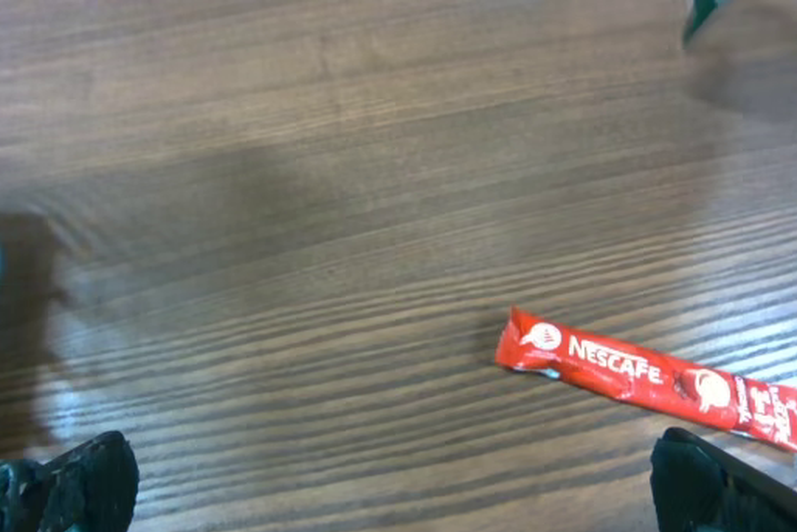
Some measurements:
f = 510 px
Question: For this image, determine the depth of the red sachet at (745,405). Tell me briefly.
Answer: Maybe 24.0 cm.

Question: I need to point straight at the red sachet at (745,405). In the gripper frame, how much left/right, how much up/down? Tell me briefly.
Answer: Shift 16.8 cm to the right and 8.7 cm down.

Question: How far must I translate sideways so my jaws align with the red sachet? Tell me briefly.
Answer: Maybe 16.8 cm to the right.

